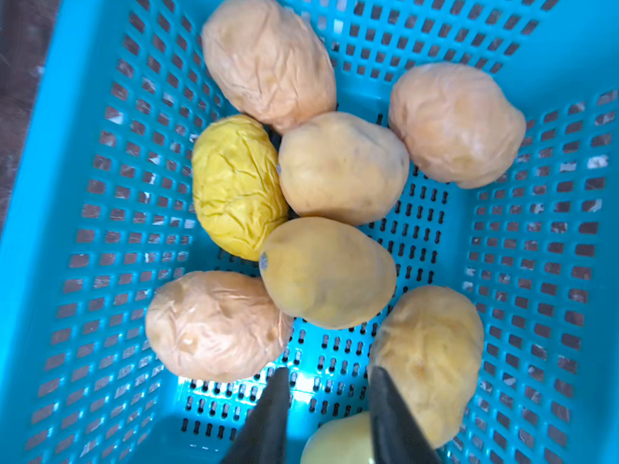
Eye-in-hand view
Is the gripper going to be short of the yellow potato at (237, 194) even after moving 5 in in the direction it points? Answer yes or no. no
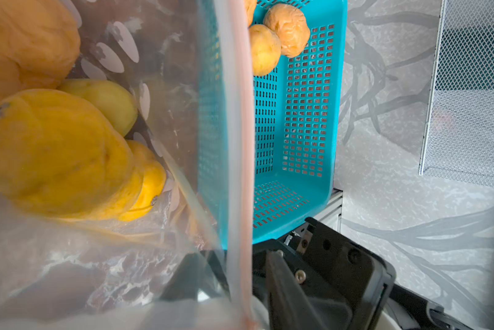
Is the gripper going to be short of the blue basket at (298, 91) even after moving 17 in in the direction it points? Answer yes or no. no
